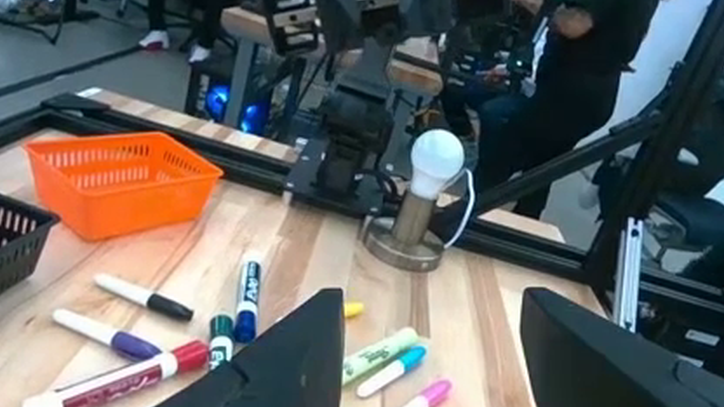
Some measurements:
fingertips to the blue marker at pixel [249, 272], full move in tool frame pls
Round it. 14 centimetres left; 17 centimetres down; 37 centimetres forward
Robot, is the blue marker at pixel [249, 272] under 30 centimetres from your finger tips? no
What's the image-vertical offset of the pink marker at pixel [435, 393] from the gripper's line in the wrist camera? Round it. 23 centimetres down
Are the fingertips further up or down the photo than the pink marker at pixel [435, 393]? up
